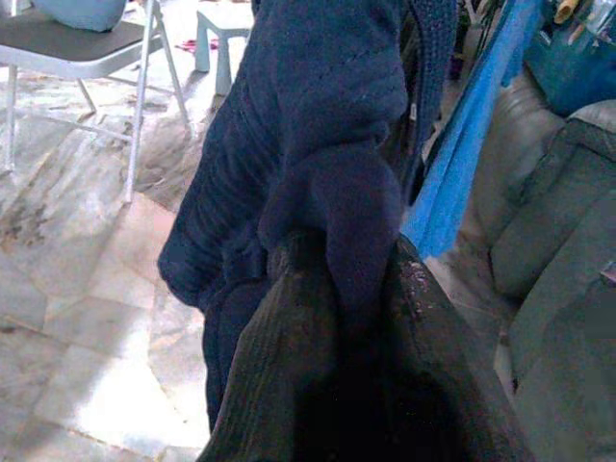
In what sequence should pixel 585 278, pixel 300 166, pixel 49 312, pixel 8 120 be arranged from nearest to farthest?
1. pixel 300 166
2. pixel 585 278
3. pixel 49 312
4. pixel 8 120

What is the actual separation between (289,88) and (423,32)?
38 mm

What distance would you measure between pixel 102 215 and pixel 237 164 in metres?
1.135

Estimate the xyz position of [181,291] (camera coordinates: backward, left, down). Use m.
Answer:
(-0.167, 0.055, 0.028)

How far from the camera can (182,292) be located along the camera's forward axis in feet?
0.549

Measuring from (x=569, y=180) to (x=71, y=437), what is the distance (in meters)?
1.124

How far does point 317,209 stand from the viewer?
0.259ft

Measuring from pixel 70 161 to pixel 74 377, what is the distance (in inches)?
29.83

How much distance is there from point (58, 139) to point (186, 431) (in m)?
1.104

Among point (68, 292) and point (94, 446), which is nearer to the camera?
point (94, 446)

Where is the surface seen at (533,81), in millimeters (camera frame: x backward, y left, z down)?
(-1069, -615, -395)

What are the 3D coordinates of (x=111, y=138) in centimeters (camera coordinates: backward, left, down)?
(-137.9, 70.9, -30.9)

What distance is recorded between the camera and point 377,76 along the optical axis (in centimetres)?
8.8

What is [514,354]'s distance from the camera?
0.876 meters

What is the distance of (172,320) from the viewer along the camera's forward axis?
912 millimetres

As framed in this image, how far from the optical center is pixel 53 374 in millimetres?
798

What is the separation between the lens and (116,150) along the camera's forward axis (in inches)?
52.37

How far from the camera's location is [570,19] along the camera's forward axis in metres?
0.958

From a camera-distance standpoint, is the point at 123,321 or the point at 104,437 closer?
the point at 104,437

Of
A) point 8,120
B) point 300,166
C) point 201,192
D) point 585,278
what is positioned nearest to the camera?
point 300,166

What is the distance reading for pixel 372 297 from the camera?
68 mm

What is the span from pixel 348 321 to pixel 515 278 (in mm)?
1027
